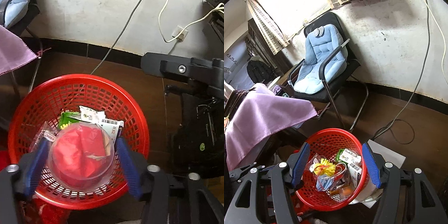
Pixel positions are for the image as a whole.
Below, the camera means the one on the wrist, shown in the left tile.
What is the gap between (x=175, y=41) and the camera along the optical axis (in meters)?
0.757

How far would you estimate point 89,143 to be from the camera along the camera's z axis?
112 millimetres

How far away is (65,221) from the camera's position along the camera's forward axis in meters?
0.233

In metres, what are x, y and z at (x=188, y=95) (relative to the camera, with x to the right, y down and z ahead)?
(0.539, -0.105, 0.914)

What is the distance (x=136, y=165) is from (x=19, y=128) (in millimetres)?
180

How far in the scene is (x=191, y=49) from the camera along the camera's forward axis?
78.1cm

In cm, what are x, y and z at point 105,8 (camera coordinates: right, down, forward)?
(-0.5, -54.4, 62.8)

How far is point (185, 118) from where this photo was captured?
83.9 centimetres

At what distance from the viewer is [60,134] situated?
0.120m

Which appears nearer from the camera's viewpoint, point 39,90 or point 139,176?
point 139,176

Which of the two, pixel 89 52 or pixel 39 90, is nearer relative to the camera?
pixel 39 90

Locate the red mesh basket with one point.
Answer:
[139, 131]

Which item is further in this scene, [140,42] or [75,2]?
[140,42]

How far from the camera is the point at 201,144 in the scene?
0.532 m

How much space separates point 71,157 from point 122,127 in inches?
6.01

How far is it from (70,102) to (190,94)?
3.086 feet

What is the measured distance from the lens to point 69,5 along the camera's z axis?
2.013ft

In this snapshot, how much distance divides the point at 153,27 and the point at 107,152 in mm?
813
